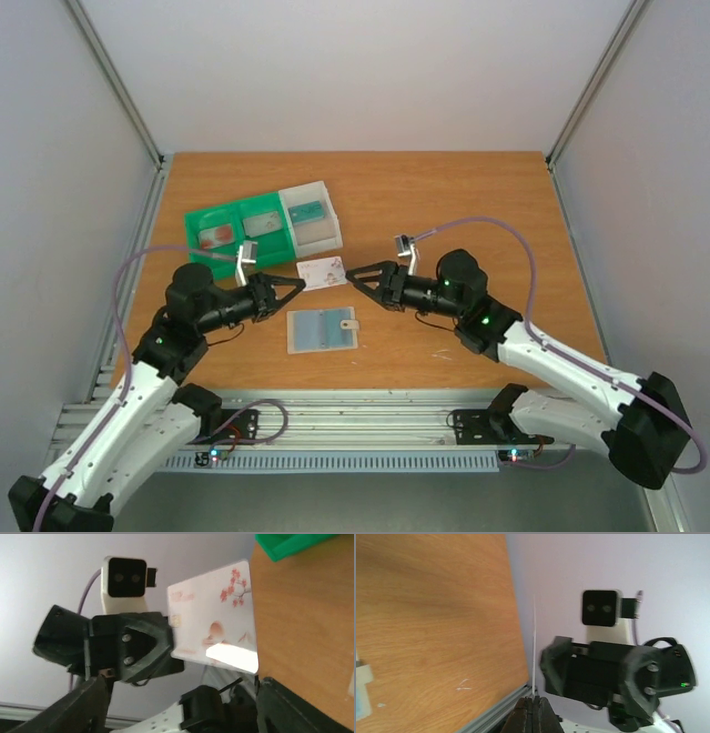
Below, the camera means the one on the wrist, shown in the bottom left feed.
* **distance, fingertips to the card at (214,617):** 5.0 centimeters
